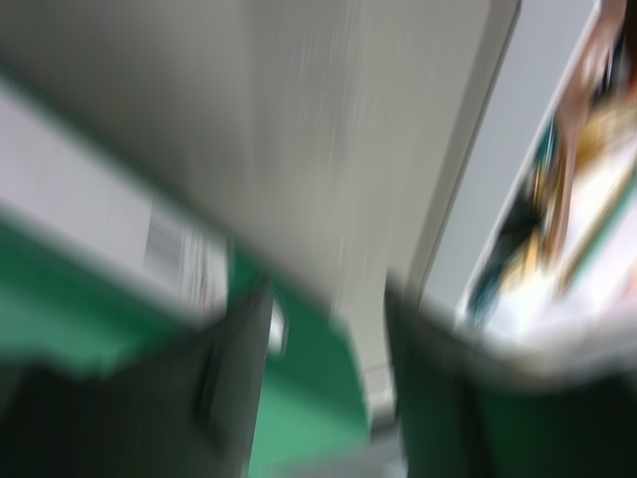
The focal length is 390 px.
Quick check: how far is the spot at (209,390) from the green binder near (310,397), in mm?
As the crow flies, the spot at (209,390) to the green binder near (310,397) is 104 millimetres.

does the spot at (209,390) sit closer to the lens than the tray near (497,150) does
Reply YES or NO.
YES

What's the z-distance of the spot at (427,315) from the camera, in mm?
The camera sees the spot at (427,315) at a depth of 107 millimetres.

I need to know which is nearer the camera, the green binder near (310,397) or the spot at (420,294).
Depth-wise, of the green binder near (310,397) and the spot at (420,294), the nearer is the green binder near (310,397).

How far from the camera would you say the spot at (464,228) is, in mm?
The camera sees the spot at (464,228) at a depth of 222 millimetres.

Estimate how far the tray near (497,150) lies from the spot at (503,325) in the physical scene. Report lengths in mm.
The 3D distance between the spot at (503,325) and the tray near (497,150) comes to 167 millimetres.

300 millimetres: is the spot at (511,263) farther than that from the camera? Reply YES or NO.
NO

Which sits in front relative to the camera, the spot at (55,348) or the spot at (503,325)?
The nearer to the camera, of the spot at (55,348) and the spot at (503,325), is the spot at (55,348).

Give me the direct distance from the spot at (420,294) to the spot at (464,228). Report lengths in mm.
The Euclidean distance from the spot at (420,294) to the spot at (464,228) measures 72 millimetres.

